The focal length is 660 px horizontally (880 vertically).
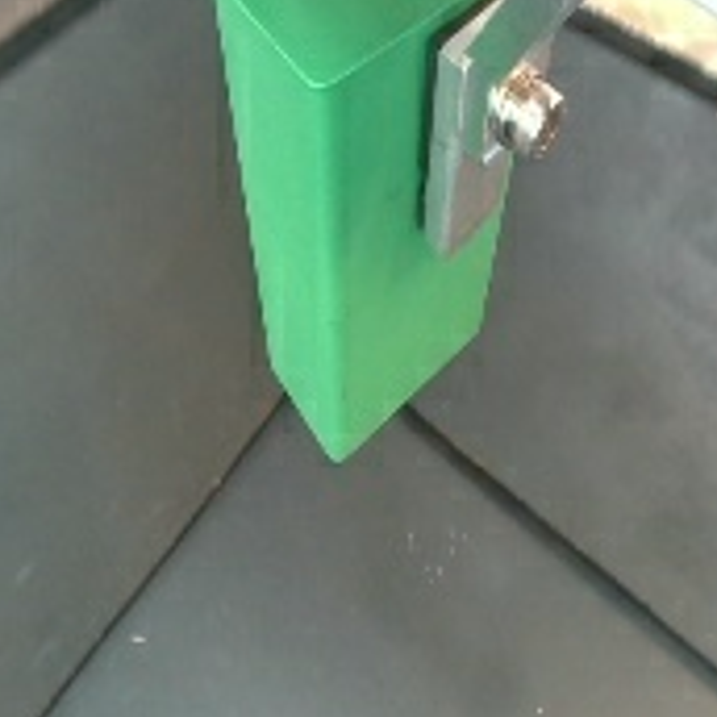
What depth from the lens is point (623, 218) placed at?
0.36 metres

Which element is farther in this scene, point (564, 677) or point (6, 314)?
point (564, 677)

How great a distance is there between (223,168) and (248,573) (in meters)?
0.18

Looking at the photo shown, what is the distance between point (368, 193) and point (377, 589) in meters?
0.28

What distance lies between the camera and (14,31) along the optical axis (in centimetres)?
33.9

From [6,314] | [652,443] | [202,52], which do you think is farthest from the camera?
[202,52]

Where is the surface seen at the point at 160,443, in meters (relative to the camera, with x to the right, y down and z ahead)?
(-0.116, 0.037, 0.388)

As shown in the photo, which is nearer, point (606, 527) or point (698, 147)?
point (698, 147)

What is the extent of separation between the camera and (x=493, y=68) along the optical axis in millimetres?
121

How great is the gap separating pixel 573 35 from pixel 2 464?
360 mm

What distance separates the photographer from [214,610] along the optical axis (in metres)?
0.39

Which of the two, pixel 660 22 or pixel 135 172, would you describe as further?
pixel 660 22

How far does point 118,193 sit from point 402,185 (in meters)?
0.27

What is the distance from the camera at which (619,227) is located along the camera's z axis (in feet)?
1.19

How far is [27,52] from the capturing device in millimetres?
341

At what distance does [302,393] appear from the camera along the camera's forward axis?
0.655 ft

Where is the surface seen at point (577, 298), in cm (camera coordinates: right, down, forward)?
(12.7, -2.6, 37.5)

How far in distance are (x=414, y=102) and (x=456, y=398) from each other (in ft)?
0.95

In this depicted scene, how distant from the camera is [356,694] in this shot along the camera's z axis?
1.196ft

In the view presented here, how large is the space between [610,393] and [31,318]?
31.9 centimetres

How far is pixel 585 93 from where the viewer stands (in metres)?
0.37

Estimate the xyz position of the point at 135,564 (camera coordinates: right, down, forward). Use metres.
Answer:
(-0.128, 0.089, 0.383)

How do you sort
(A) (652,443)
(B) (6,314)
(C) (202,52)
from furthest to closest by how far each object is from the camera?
(C) (202,52), (A) (652,443), (B) (6,314)
